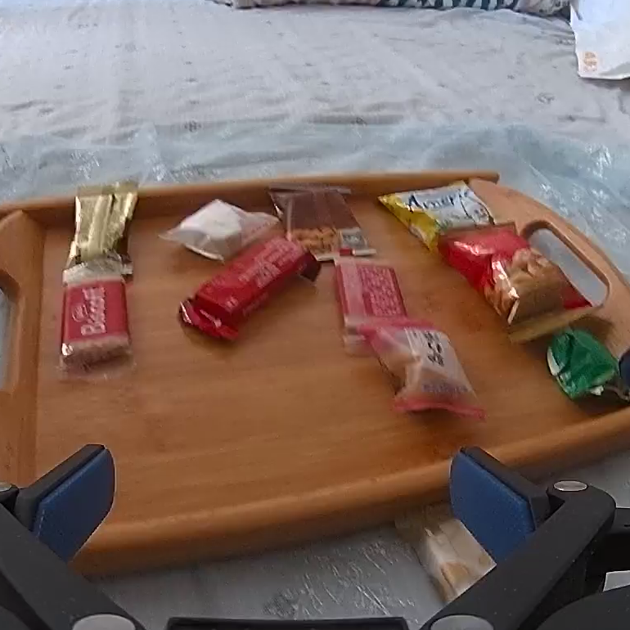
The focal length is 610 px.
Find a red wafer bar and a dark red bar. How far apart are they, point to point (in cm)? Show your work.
Red wafer bar: pixel (95, 326), depth ≈ 29.0 cm
Dark red bar: pixel (245, 285), depth ≈ 31.1 cm
Offset across the image ≈ 7.6 cm
Depth offset = 31.1 - 29.0 = 2.1 cm
Straight-line distance = √(offset across the image² + depth offset²) = √(7.6² + 2.1²) = 7.9 cm
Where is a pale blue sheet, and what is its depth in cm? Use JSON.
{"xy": [126, 67], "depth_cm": 67.4}
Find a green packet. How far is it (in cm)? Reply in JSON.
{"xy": [582, 362], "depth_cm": 27.9}
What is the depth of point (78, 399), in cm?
26.4
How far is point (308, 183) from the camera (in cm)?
40.4
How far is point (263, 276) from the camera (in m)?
0.318
